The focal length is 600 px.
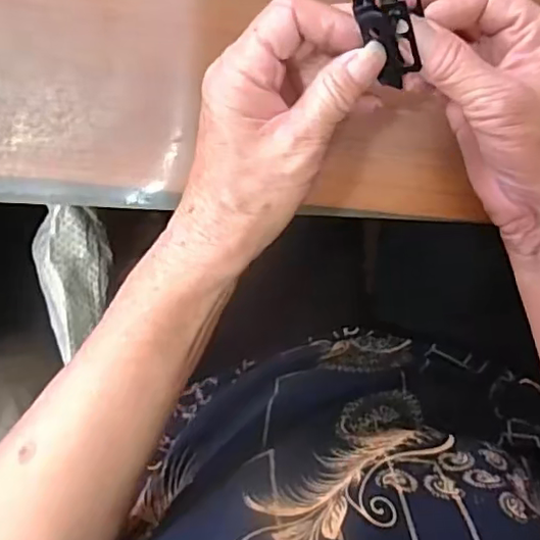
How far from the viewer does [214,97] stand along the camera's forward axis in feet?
0.809

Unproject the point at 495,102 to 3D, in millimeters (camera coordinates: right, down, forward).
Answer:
(96, -71, 241)

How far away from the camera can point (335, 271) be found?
0.548 metres

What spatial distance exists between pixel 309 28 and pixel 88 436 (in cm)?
20.4

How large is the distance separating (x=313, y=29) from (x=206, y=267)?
0.112 meters

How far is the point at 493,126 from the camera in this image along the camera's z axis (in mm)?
244

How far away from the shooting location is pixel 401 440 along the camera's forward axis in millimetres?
336

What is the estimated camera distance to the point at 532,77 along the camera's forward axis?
9.73 inches

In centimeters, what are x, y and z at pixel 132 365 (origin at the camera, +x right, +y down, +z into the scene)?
(-6.0, 4.1, 27.9)

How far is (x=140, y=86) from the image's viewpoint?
33.2 centimetres

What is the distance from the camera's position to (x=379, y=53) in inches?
9.65

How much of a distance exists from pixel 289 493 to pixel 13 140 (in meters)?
0.237

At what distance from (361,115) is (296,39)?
103mm

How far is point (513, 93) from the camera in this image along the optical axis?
0.239 meters

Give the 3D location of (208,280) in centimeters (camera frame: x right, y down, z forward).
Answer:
(-2.6, 0.3, 27.1)

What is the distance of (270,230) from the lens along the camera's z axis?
26.3cm

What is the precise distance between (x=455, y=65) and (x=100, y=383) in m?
0.209
